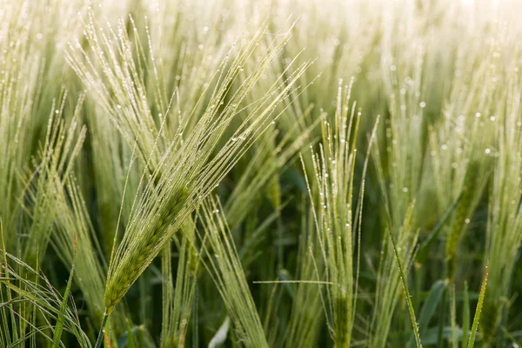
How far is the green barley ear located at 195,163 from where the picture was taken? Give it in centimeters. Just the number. 45.0
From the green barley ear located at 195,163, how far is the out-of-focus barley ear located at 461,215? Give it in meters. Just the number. 0.255
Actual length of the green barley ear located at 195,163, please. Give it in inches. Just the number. 6.3
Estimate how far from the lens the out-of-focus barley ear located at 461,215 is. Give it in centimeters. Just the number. 63.6
